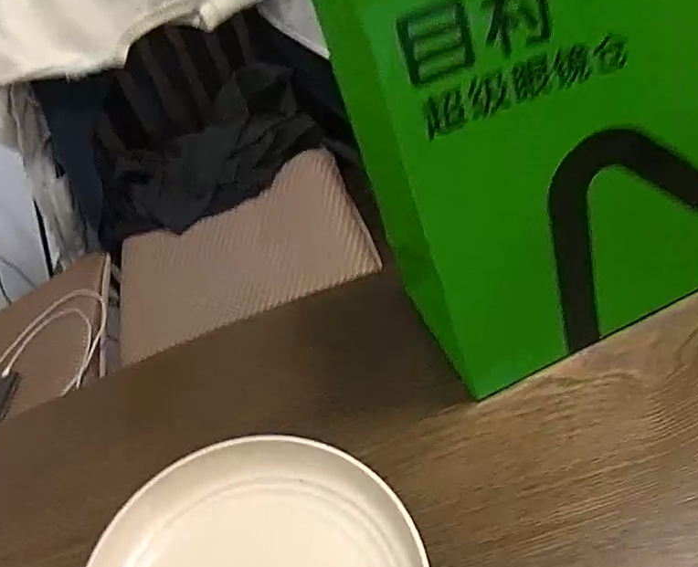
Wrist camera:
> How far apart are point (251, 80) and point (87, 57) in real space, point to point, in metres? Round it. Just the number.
0.28
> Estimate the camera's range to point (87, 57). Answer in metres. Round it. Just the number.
0.99
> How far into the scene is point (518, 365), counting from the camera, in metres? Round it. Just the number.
0.37
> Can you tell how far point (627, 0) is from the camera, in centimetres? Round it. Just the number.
26
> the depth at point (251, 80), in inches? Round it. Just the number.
44
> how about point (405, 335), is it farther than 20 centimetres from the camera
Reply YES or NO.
YES
